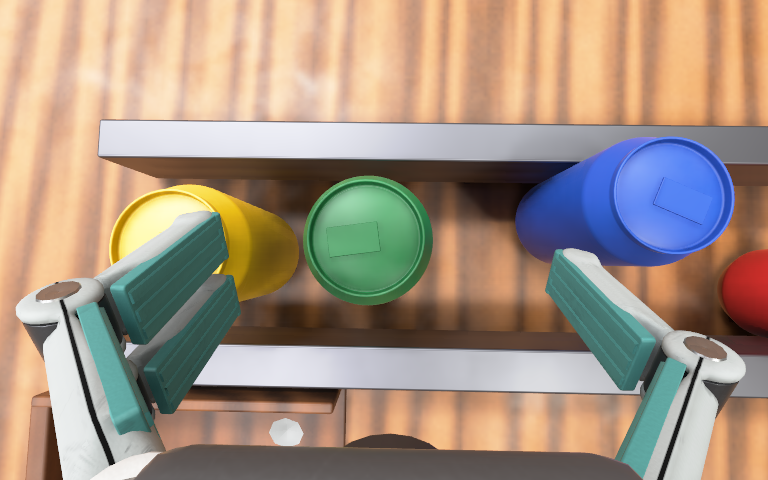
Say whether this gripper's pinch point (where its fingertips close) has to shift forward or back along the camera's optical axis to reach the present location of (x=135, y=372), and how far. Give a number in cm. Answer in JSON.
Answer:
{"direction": "back", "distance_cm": 4.1}

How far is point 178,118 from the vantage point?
0.953 ft

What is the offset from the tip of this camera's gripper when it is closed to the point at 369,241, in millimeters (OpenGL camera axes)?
(-9, 10, -29)

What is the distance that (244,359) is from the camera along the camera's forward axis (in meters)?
0.218

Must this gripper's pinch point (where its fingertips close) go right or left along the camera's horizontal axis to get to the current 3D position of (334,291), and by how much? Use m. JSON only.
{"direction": "left", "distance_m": 0.026}

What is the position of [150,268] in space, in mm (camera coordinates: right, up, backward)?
(-60, -7, -89)

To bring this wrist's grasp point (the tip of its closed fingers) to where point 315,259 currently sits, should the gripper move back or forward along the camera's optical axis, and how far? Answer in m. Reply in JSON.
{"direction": "forward", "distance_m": 0.030}

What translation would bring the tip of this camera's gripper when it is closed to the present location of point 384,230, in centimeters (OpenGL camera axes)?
(-0.2, 1.5, -3.1)

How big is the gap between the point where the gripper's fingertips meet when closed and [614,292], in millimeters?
72

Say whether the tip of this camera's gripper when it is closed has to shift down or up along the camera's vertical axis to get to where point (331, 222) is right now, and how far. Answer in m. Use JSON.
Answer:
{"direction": "up", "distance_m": 0.019}

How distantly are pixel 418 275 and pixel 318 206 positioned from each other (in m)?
0.058

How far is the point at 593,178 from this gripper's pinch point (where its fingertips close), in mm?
117

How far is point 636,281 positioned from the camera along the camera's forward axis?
27.7 cm

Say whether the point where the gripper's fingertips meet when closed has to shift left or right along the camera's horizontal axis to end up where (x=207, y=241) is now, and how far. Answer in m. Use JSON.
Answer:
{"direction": "left", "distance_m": 0.061}

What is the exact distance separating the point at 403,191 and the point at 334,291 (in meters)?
0.059

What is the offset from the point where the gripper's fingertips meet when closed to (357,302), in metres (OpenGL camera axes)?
(-0.015, -0.020, -0.039)

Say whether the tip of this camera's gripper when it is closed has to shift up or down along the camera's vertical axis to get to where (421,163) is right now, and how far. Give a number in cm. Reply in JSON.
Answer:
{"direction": "up", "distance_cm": 6.1}

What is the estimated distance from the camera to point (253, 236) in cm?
18.0

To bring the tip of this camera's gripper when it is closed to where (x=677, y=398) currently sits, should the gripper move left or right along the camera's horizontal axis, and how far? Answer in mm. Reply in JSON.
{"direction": "right", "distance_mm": 56}

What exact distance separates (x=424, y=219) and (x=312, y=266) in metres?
0.059
